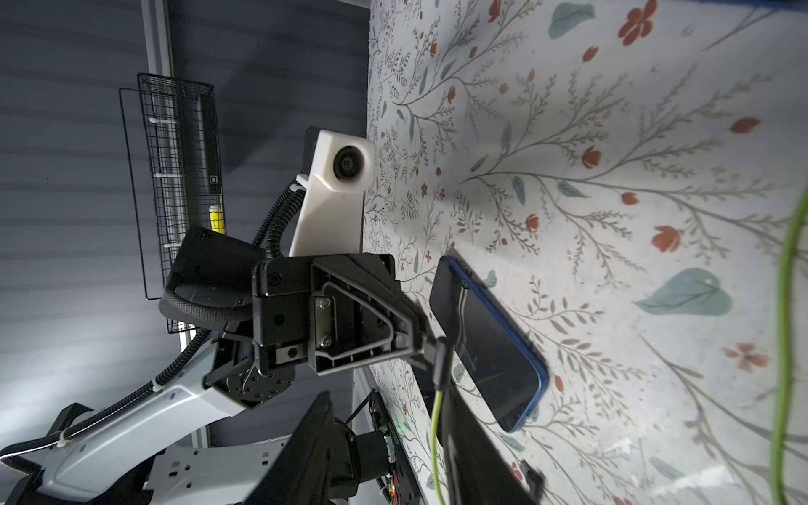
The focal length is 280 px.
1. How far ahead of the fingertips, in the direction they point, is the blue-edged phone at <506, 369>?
9.4 centimeters
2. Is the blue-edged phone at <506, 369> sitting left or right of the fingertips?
Right
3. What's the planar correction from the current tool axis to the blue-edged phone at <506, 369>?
8.7 centimeters right, then 8.7 centimeters down
